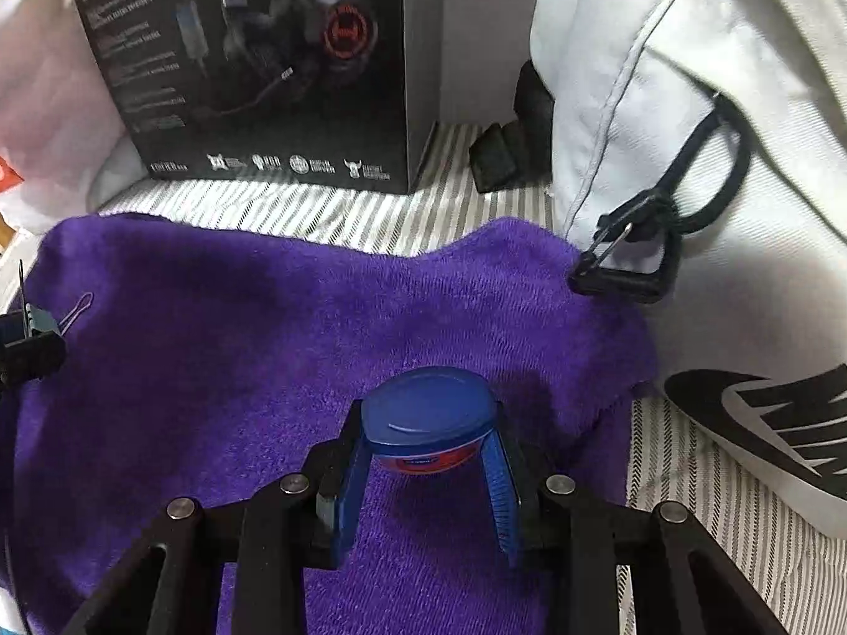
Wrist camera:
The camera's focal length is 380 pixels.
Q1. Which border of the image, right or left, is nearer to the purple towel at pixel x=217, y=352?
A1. left

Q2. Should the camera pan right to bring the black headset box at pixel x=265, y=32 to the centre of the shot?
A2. no

